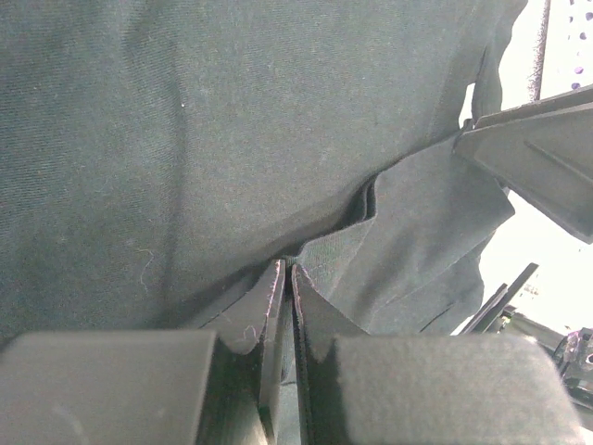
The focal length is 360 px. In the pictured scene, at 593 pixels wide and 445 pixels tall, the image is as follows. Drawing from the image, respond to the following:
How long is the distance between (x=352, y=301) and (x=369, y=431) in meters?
0.178

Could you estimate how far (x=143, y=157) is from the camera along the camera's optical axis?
4.62 inches

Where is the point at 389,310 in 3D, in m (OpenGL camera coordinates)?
(0.065, -0.054, -0.234)

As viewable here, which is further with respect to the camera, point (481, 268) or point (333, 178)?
point (481, 268)

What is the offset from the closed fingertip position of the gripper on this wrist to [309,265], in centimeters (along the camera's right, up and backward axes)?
(1.0, 0.0, -1.4)

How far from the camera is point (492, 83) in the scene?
0.242 metres

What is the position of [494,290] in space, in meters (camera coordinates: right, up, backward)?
(0.212, -0.067, -0.373)

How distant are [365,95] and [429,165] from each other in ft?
0.211

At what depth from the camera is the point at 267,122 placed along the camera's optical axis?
5.61 inches

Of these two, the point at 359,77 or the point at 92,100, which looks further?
the point at 359,77

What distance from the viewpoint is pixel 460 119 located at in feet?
0.752

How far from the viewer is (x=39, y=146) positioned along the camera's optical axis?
99mm

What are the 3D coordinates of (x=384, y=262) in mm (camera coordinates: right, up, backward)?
(54, -21, -209)

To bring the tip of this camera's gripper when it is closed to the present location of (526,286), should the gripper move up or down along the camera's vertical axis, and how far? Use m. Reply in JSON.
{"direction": "down", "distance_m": 0.053}

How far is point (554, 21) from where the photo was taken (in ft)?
0.830

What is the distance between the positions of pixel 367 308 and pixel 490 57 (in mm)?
178

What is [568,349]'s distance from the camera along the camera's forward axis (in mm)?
349

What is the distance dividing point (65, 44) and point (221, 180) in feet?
0.205

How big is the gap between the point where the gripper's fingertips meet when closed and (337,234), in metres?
0.034

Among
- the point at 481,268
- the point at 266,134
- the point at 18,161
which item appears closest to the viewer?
the point at 18,161

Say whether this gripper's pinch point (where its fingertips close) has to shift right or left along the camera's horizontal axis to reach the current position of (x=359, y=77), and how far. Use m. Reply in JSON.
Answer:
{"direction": "right", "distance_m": 0.034}

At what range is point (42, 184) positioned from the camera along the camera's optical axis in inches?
4.03

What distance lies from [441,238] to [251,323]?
0.586ft

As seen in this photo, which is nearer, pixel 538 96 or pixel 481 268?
pixel 538 96

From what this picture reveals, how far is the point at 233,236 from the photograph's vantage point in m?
0.149

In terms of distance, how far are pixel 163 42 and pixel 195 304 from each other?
0.096 meters

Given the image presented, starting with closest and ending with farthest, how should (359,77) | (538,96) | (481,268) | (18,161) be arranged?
(18,161)
(359,77)
(538,96)
(481,268)
